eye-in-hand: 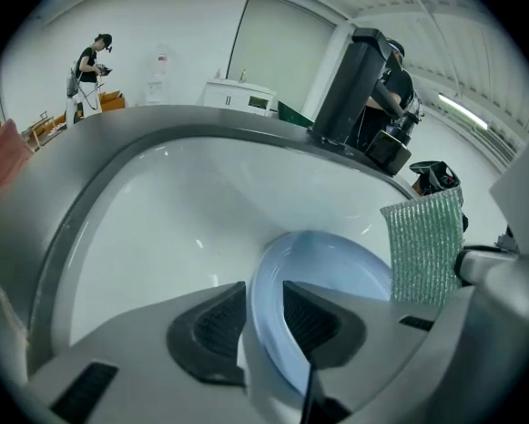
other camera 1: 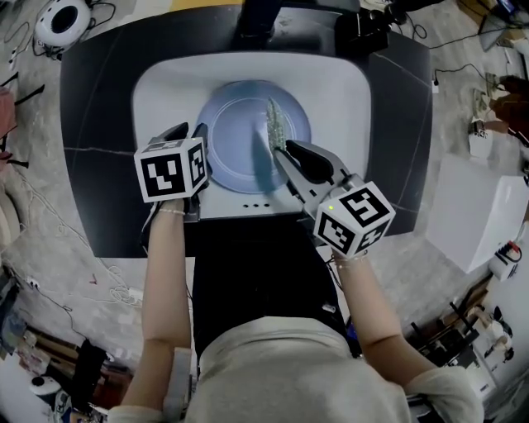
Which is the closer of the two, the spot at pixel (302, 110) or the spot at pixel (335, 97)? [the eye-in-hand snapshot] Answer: spot at pixel (335, 97)
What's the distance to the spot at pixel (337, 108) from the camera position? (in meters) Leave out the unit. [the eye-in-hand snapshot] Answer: 0.144
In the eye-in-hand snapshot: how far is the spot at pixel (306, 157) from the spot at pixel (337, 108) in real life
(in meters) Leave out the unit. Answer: 0.082
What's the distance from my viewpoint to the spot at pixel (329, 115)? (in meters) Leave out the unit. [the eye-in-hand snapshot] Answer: 0.155
